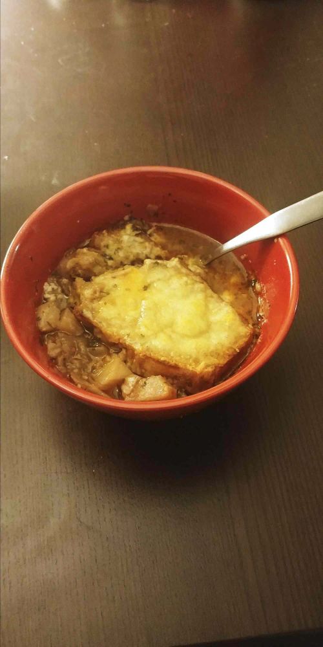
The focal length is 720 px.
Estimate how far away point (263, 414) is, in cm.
38.6
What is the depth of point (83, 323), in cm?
38.6
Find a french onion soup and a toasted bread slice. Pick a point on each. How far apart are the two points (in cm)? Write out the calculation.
French onion soup: at (146, 314), depth ≈ 37.2 cm
Toasted bread slice: at (166, 321), depth ≈ 37.1 cm
Difference across the image ≈ 1.1 cm
Depth difference = 37.2 - 37.1 = 0.1 cm
Straight-line distance = sqrt(difference across the image^2 + depth difference^2) = sqrt(1.1^2 + 0.1^2) = 1.1 cm
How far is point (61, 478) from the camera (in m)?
0.379
